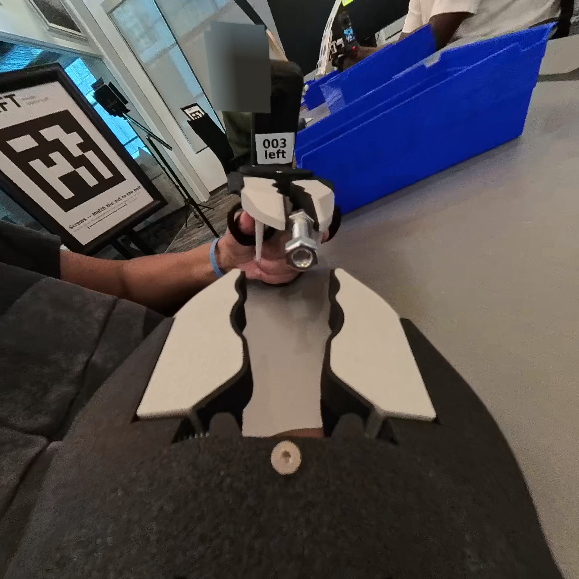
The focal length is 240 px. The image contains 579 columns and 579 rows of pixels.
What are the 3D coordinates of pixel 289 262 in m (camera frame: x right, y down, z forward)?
(0.000, -0.015, 0.136)

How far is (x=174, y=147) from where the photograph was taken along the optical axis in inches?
170.25

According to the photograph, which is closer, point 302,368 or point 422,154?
point 302,368

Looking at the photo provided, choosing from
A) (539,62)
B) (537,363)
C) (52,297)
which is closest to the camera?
(537,363)

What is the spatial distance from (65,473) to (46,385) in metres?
0.228

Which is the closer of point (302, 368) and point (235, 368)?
point (235, 368)

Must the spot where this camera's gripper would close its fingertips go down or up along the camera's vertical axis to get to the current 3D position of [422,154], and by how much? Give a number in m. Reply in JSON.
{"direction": "up", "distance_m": 0.168}

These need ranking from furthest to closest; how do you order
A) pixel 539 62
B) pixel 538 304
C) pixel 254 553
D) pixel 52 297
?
pixel 539 62, pixel 52 297, pixel 538 304, pixel 254 553

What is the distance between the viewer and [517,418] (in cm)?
12.8

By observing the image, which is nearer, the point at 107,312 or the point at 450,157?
the point at 107,312

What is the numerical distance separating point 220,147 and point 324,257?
2.341 meters

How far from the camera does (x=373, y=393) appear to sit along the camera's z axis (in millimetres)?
65

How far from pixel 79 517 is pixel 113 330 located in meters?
0.247

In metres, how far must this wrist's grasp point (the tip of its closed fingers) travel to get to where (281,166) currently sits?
0.166

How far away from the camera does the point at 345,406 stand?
0.232 feet

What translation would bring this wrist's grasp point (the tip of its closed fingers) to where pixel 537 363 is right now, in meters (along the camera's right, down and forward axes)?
(0.144, 0.052, -0.003)

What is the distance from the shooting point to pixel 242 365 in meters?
0.073

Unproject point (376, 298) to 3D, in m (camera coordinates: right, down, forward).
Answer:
(0.037, 0.004, 0.103)

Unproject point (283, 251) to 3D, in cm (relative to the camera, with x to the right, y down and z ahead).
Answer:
(-0.6, -3.8, 24.0)

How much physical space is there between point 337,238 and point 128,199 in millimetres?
538

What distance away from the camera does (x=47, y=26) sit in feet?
9.333

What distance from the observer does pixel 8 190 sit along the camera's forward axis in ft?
1.438

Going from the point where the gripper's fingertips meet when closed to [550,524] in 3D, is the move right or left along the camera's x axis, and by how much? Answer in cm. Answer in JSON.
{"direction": "right", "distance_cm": 10.9}

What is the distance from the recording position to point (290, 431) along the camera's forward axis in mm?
174

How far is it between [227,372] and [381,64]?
3.202 feet

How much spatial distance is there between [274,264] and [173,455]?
0.208 m

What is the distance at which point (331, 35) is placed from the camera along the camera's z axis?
5.449 ft
